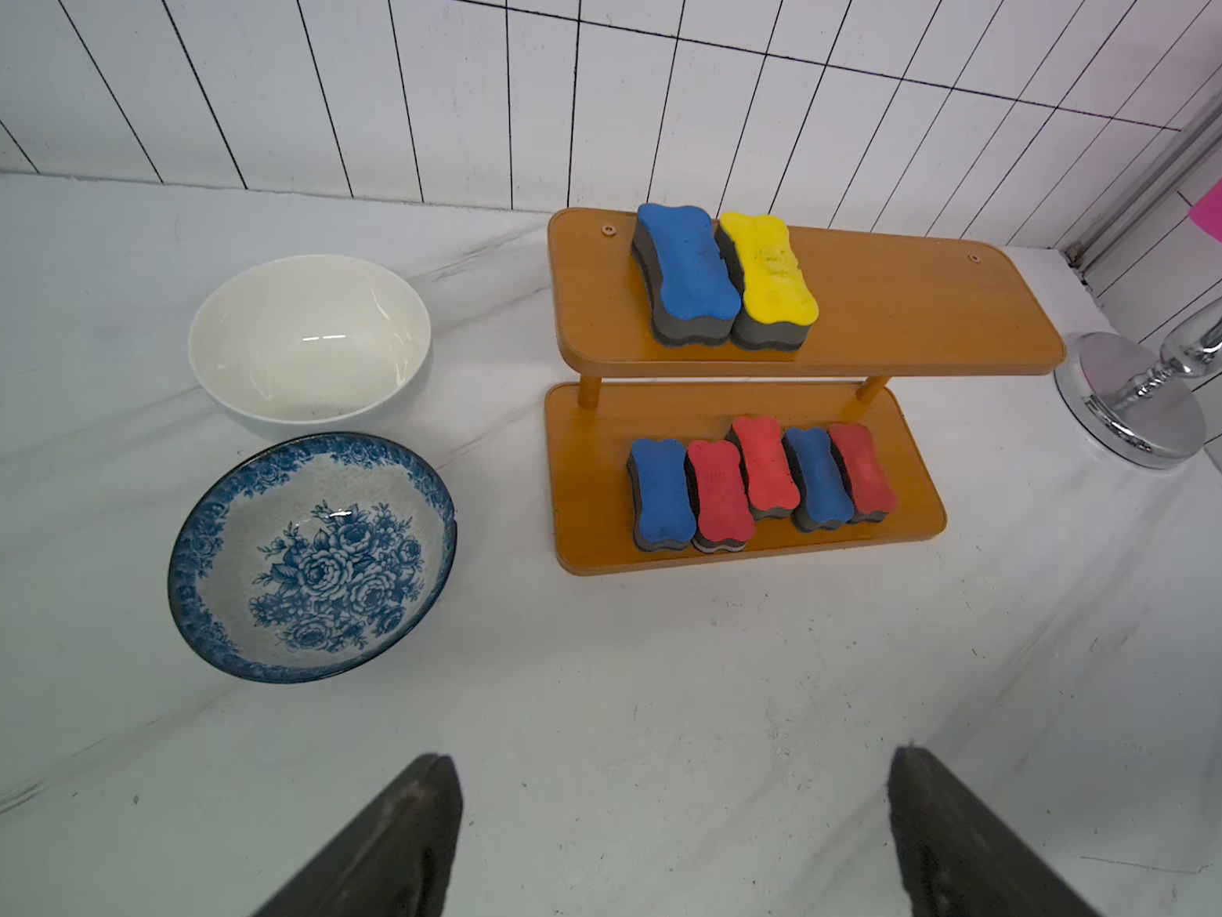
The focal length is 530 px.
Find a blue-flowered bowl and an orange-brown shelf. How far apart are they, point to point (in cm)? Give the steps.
Blue-flowered bowl: at (310, 557), depth ~ 28.6 cm
Orange-brown shelf: at (921, 317), depth ~ 28.9 cm
Gap in the image plane ~ 35.5 cm
Depth gap = 28.9 - 28.6 = 0.3 cm
Distance = sqrt(gap in the image plane**2 + depth gap**2) = sqrt(35.5**2 + 0.3**2) = 35.5 cm
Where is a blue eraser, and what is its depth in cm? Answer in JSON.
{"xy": [685, 266], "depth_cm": 23.6}
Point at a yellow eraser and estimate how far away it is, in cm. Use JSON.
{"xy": [768, 273], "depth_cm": 24.7}
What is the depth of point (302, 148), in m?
0.425
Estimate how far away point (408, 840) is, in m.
0.080
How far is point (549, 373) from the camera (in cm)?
39.5
